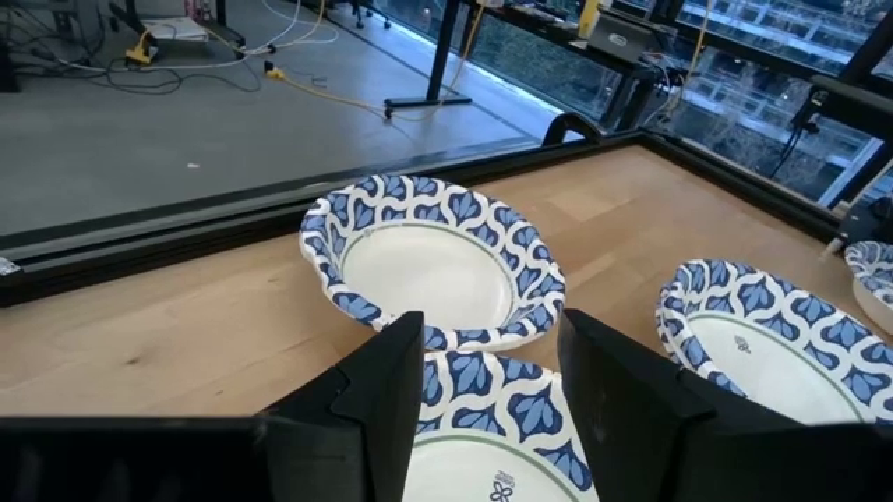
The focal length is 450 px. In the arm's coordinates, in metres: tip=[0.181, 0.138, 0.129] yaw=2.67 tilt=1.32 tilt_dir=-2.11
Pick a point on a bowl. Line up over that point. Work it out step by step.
Bowl: at (416, 246)
Spot straight below the gripper: below the image
Offset right in the image ~ -0.005 m
Offset up in the image ~ 0.223 m
Image right, in the arm's axes = (cos(yaw), sin(yaw)) = (cos(2.67), sin(2.67)) = (-0.891, 0.454)
Image up, in the arm's axes = (-sin(yaw), cos(yaw)) = (-0.454, -0.891)
Move = offset right * image right + offset up * image up = -0.005 * (-0.891, 0.454) + 0.223 * (-0.454, -0.891) = (-0.097, -0.201) m
Goal = tip + move = (0.181, 0.138) + (-0.097, -0.201) = (0.084, -0.063) m
Length of the move = sqrt((-0.097)**2 + (-0.201)**2) = 0.223 m
Lined up already (within 0.02 m)? 0.223 >= 0.02, so no
